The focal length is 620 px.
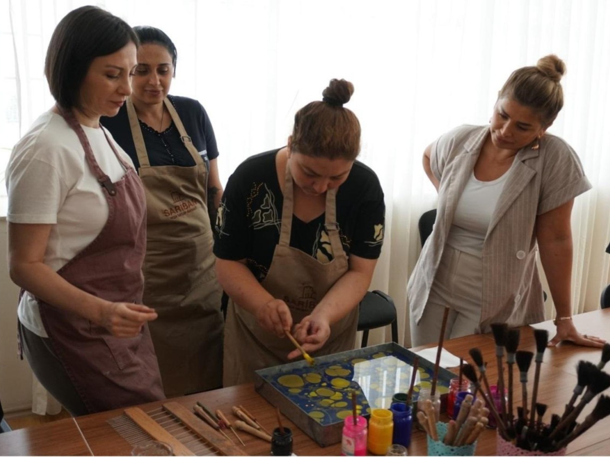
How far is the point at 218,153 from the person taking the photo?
2.72 m

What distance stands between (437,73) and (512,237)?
71.1 inches

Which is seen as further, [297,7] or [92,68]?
[297,7]

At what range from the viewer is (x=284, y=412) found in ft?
4.82

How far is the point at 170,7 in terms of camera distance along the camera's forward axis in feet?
9.09

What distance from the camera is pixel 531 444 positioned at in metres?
1.12

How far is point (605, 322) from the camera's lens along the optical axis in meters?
2.23

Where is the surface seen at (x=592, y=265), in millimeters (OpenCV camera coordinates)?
(2132, 273, 4656)

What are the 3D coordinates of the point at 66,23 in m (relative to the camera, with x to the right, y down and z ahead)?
(-0.58, -0.50, 1.51)

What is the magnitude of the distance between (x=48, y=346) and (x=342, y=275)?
2.68 feet

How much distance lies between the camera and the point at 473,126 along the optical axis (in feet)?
7.58

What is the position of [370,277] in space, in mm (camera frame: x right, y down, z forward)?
(196, 147, 1864)

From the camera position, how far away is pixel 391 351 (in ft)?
5.71

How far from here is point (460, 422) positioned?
1.18 m

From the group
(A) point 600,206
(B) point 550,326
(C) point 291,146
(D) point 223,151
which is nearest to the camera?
(C) point 291,146

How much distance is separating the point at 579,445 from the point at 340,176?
0.84 m

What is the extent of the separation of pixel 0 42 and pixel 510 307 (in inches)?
88.6

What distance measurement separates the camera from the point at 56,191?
1.44 metres

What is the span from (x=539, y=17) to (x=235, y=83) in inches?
81.5

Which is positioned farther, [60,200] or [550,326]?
[550,326]

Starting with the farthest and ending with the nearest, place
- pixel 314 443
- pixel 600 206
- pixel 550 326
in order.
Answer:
pixel 600 206, pixel 550 326, pixel 314 443

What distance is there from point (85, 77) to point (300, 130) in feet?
1.79

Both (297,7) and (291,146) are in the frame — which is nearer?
(291,146)
